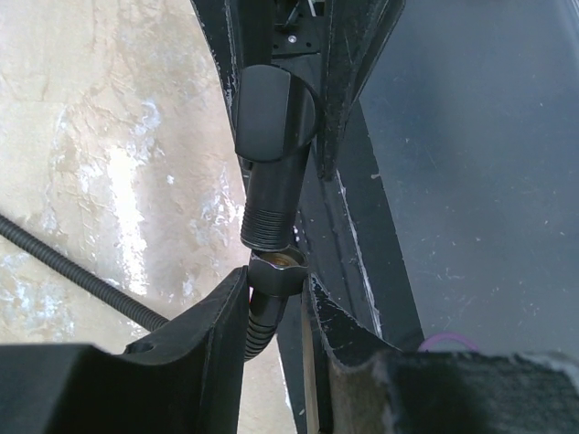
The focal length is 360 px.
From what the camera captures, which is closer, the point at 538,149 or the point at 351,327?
the point at 351,327

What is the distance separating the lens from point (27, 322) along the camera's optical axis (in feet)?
0.997

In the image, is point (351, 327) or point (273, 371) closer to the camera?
point (351, 327)

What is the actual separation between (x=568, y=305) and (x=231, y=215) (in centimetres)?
40.5

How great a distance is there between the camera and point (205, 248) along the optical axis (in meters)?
0.349

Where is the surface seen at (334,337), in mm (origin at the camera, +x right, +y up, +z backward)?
(10, -28, -81)

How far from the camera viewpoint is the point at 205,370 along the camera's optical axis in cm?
7.0

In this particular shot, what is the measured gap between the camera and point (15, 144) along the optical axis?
335mm

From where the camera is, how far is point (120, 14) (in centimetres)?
38.9

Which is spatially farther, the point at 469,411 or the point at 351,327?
the point at 351,327

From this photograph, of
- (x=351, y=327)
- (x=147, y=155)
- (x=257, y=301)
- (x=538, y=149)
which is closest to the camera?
(x=351, y=327)

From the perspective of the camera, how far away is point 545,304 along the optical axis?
0.405m

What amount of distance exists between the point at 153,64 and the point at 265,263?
1.122ft

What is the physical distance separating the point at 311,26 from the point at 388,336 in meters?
0.362

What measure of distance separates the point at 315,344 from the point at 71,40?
16.86 inches

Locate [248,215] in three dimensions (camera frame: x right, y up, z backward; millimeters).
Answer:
(-14, 1, -122)

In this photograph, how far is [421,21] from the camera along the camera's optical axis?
470 millimetres

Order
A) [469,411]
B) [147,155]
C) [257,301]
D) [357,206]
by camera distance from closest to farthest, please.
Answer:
1. [469,411]
2. [257,301]
3. [147,155]
4. [357,206]

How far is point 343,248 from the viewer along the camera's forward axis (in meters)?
0.374

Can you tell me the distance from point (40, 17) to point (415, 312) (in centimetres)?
49.4

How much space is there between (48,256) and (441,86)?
47.3 cm

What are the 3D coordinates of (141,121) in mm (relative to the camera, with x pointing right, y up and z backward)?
(-151, 97, -366)

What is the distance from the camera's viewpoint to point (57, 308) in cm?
31.1
